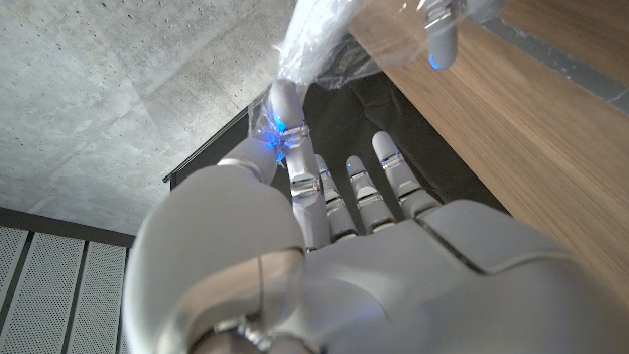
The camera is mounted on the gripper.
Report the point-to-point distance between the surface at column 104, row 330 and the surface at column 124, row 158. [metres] 0.730m
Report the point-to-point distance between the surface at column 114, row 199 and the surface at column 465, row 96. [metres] 1.468m
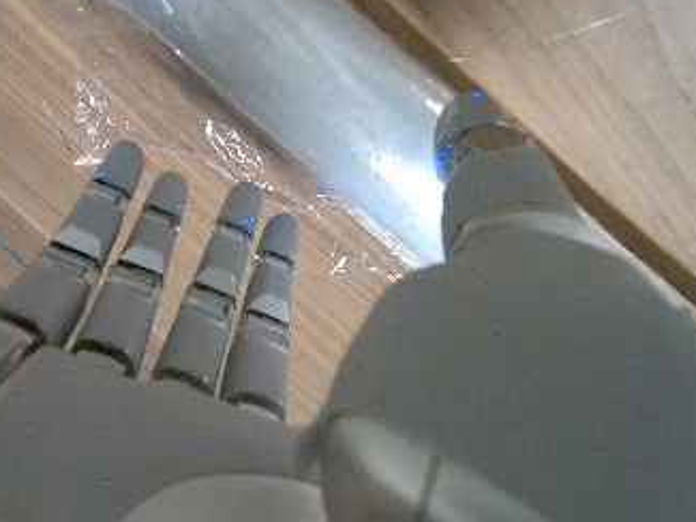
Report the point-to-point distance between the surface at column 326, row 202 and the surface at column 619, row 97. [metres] 0.111m
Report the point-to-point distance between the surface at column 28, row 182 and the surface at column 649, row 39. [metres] 0.345m
